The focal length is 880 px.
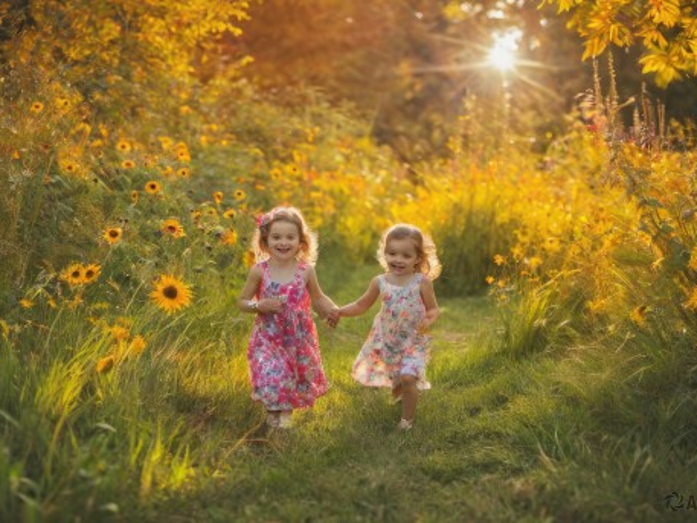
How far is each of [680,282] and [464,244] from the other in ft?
13.7

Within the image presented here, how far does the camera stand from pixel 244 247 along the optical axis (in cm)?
633

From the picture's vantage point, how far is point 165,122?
8.53 m

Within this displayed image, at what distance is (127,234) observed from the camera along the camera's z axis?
511 cm

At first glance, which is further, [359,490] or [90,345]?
[90,345]

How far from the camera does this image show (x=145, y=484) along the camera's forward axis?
9.91ft

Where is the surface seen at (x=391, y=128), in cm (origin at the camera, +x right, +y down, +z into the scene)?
(112, -347, 2307)

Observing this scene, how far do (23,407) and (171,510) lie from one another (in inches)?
26.5

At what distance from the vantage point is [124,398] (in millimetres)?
3541

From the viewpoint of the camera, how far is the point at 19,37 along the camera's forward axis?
6.09 m

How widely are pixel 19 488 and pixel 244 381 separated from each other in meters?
1.76

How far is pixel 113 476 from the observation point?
2.95 m

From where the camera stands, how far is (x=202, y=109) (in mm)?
9488

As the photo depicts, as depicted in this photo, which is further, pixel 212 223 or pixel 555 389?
pixel 212 223

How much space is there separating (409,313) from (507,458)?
985 mm

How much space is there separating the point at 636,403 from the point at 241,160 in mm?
5881

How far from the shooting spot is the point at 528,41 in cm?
2171

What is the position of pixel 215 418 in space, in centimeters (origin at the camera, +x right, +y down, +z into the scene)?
(-61, 72, 406)

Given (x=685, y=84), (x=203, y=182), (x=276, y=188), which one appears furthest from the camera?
(x=685, y=84)

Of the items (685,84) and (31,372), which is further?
(685,84)

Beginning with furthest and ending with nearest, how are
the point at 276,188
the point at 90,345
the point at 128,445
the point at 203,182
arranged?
1. the point at 276,188
2. the point at 203,182
3. the point at 90,345
4. the point at 128,445

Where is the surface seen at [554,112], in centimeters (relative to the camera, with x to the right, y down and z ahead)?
(488, -355, 2092)

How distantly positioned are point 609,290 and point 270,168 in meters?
6.01
